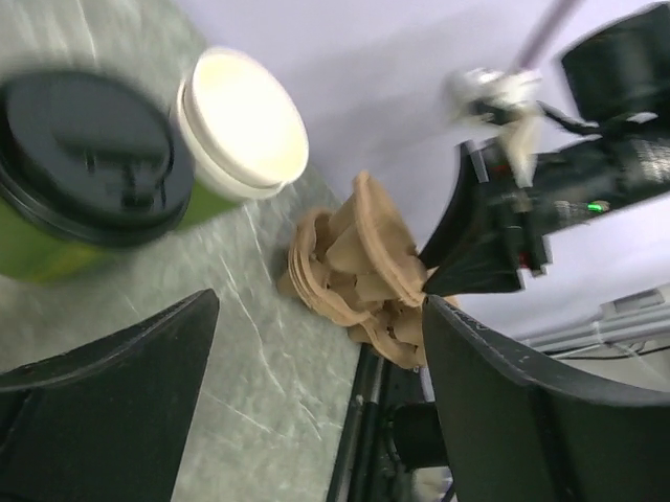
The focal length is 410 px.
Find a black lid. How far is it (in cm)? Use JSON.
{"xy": [98, 169], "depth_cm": 16.5}
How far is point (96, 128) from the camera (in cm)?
17.2
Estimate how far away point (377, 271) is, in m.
0.306
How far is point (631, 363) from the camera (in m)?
0.645
